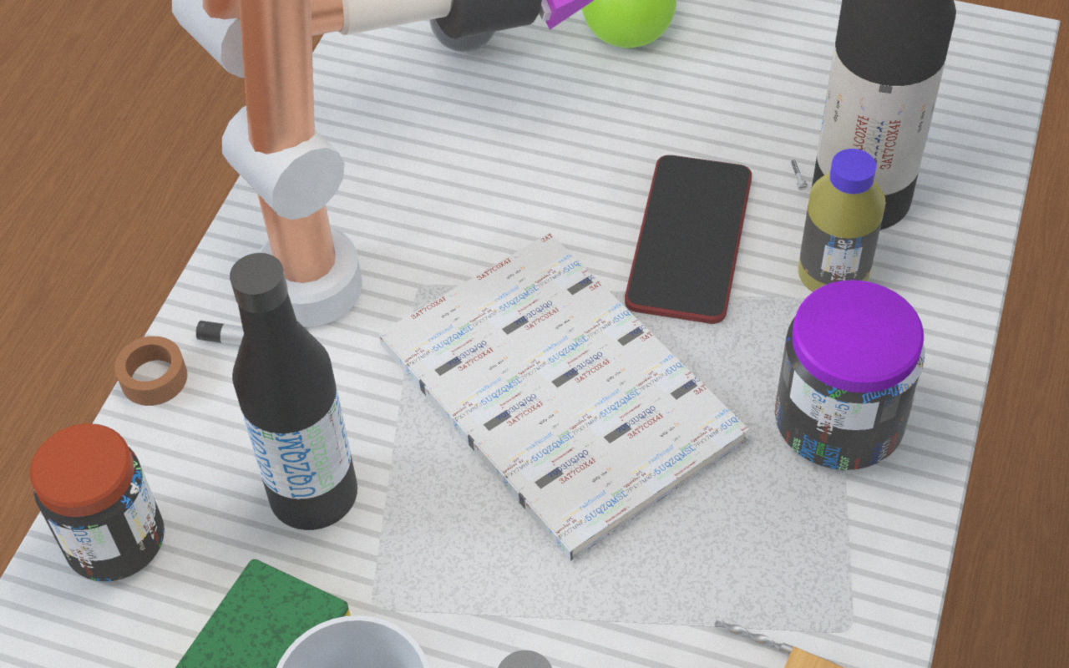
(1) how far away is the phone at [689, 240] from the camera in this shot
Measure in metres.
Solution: 1.193 m
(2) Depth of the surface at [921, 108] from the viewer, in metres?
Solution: 1.110 m
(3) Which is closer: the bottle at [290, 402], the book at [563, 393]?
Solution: the bottle
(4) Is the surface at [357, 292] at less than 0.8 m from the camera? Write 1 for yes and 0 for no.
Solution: 0
